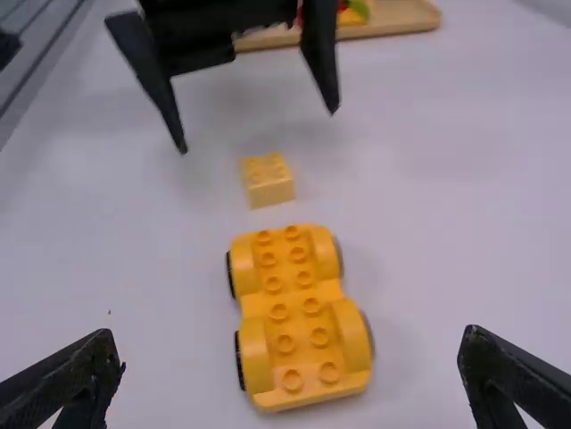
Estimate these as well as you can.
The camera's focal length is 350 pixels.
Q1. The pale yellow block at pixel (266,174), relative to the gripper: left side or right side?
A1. left

